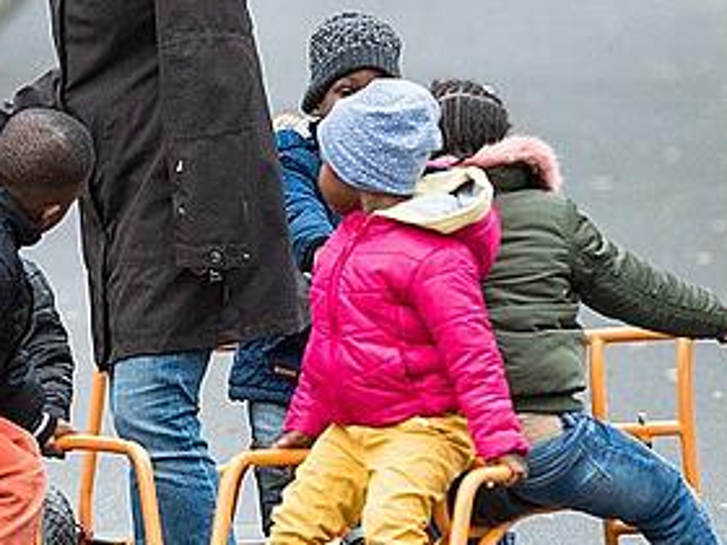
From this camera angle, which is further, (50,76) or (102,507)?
(102,507)

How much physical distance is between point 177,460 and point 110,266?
37cm

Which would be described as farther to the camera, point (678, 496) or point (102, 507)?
point (102, 507)

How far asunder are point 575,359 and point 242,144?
721mm

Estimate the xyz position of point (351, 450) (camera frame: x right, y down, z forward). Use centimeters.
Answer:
(-2, 30, 1253)

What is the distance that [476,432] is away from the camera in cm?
1218

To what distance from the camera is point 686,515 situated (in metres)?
12.9

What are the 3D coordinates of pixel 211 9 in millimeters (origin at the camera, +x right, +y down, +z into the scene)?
(-262, -454, 12982)

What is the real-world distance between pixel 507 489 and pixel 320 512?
0.32 m

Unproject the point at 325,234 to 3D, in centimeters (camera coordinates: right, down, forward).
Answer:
(-7, -7, 1435)

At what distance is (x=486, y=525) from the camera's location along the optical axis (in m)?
12.7

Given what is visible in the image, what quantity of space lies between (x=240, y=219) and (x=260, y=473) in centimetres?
244

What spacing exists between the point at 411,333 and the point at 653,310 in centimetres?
65

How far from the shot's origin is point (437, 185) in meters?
12.5

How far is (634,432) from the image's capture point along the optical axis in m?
13.6

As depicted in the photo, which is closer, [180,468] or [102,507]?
[180,468]

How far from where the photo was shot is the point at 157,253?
13.2m

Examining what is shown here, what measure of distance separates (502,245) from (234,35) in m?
0.66

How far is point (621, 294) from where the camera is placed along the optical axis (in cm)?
1285

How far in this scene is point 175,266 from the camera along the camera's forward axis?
13.1 metres

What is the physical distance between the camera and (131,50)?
13333 millimetres
